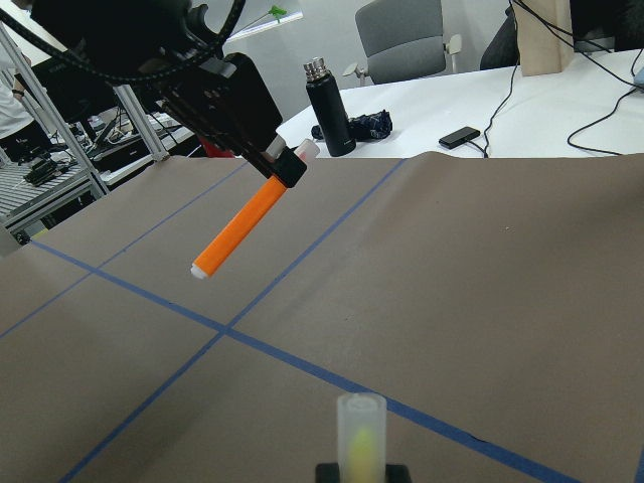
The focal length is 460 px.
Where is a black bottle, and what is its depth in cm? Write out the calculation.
Pixel: (323, 91)
Edges: (314, 111), (341, 102)
Span in pixels = sqrt((341 - 314)**2 + (111 - 102)**2) = 28 px
True span ~ 6.6 cm
Distance = focal length * true span / span in pixels = 460 * 6.6 / 28 = 108.4 cm
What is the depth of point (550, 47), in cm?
106.8
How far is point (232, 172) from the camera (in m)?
0.994
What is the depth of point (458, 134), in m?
0.979
